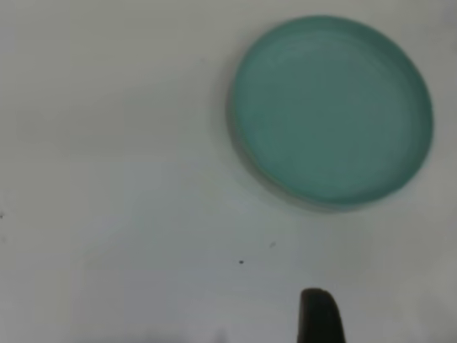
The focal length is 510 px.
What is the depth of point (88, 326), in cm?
43.6
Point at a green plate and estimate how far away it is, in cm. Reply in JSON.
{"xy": [331, 110], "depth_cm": 52.1}
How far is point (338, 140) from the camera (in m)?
0.513
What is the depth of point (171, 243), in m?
0.464
